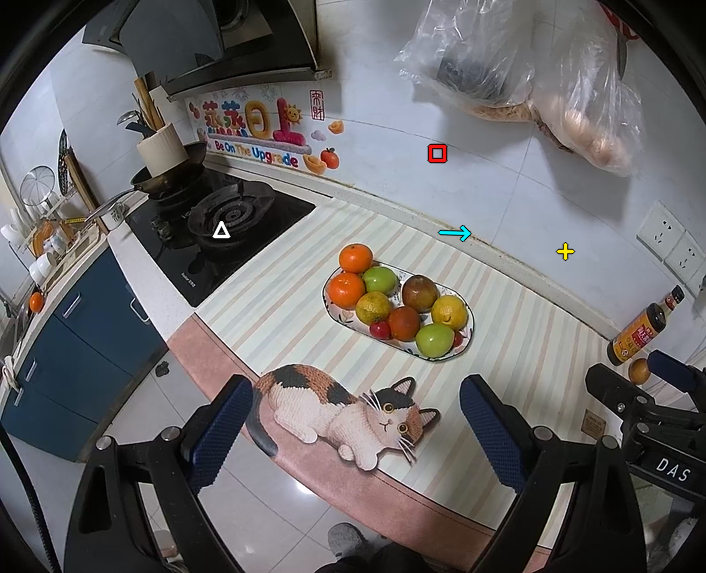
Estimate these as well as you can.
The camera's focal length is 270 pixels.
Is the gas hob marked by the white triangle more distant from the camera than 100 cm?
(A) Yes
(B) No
(B)
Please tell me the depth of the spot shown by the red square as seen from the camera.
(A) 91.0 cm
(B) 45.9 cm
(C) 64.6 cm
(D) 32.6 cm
(B)
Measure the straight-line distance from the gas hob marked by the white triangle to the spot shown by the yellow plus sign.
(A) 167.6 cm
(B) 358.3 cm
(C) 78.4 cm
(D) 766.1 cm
(C)
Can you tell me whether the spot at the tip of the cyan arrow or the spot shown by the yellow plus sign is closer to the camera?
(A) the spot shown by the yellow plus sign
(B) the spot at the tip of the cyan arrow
(A)
